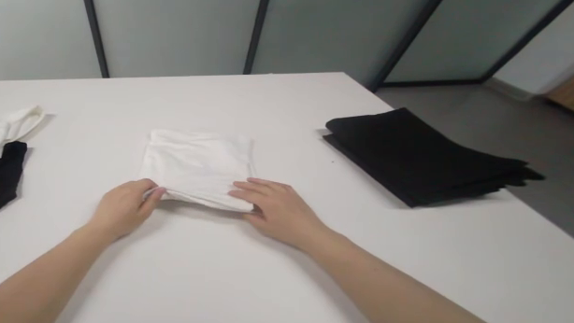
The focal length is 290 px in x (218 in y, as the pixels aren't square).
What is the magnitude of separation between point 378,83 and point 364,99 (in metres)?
2.138

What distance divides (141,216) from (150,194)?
4.6 cm

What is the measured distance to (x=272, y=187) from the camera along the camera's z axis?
0.465 meters

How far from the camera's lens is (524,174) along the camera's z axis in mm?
623

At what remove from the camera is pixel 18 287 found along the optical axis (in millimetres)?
236

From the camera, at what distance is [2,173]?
38.0cm

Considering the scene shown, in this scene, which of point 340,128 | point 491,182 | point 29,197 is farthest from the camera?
point 340,128

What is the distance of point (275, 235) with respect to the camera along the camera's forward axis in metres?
0.430

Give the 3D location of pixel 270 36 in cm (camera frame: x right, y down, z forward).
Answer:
(-11.2, -105.9, 196.0)

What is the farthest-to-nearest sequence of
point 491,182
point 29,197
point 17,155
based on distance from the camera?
point 491,182 → point 17,155 → point 29,197

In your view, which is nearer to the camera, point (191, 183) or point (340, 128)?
point (191, 183)

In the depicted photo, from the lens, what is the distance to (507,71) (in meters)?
3.418

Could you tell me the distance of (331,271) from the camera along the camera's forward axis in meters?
0.402

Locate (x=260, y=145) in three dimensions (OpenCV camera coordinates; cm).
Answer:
(-5.5, -4.3, 62.6)

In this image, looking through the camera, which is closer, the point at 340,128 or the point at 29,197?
the point at 29,197

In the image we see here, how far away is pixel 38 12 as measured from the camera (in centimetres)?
120.2

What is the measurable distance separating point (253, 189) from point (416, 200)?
28.6cm

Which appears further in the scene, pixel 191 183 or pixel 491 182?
pixel 491 182

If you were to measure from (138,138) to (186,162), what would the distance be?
5.72 inches

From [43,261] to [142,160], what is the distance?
292mm

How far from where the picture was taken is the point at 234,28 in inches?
70.50

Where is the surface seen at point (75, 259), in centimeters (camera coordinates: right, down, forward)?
(-24.8, 16.5, 29.4)

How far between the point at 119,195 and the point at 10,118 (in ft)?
1.446
